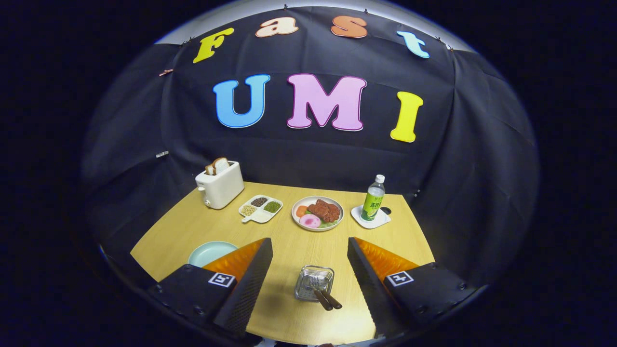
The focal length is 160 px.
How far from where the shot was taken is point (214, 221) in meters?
0.546

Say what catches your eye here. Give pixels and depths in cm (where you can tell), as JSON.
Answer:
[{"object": "square black-and-white marker tag", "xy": [221, 278], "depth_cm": 6.1}, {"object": "pale plate", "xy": [207, 250], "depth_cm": 38.3}, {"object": "wire cutlery holder", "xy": [314, 283]}, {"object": "wooden table", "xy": [289, 231], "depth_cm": 53.1}]

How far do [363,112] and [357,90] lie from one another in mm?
119

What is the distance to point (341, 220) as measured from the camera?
54.0cm

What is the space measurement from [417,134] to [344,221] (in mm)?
598

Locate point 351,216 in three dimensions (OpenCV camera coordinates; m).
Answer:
(0.158, 0.170, 0.607)

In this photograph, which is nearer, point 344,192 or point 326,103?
point 326,103

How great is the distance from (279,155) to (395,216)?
630 millimetres

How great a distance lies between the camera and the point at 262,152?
76.6 cm

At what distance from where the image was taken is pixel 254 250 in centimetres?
11.3

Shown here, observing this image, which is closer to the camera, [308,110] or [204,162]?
[308,110]

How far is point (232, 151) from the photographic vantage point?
781mm

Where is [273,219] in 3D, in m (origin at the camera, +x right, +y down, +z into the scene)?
(-0.151, 0.178, 0.587)

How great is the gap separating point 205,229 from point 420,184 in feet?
3.656

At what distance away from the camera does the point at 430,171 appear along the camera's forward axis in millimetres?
746

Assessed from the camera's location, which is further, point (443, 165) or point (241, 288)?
point (443, 165)

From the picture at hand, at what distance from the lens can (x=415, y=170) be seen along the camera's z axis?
0.730 m

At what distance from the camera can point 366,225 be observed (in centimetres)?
53.8
